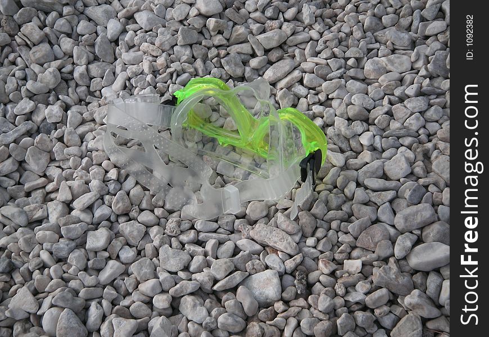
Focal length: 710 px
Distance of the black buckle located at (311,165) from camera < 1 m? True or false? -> True
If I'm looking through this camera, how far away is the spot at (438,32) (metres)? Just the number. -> 0.843
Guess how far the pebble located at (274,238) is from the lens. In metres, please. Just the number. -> 0.693
